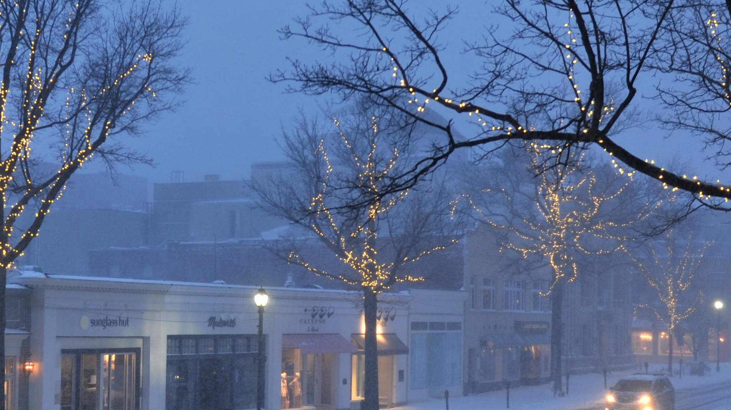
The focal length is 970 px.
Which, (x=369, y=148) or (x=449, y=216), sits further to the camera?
(x=449, y=216)

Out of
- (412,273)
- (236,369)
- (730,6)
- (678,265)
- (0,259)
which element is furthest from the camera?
(678,265)

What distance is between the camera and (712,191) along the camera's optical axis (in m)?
8.72

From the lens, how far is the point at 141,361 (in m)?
29.4

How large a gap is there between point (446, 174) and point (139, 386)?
35.4 m

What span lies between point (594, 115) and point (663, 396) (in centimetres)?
2977

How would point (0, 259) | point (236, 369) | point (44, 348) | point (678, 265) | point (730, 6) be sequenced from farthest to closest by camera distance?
point (678, 265) → point (236, 369) → point (44, 348) → point (0, 259) → point (730, 6)

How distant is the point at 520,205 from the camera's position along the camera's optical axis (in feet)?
186

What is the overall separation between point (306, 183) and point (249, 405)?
8096 millimetres

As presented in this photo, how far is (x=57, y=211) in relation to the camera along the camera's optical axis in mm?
77108

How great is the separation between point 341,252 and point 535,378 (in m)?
26.5

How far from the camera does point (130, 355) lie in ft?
95.4

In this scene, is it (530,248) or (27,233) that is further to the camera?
(530,248)

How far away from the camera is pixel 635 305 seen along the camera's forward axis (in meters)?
75.2

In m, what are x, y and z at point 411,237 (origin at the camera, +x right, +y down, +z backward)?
(1.59, 1.14, -33.91)

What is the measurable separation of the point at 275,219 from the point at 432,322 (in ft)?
106

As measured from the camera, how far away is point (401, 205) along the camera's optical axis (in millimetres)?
44950

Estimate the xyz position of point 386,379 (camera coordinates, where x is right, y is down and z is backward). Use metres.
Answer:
(0.88, 7.38, -40.96)

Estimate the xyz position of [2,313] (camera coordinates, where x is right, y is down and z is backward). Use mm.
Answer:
(-7513, 2242, -19883)

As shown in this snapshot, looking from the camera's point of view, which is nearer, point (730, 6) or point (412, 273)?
point (730, 6)

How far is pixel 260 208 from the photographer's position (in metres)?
37.0

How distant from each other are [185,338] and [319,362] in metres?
7.96

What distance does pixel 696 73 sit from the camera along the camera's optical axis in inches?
416
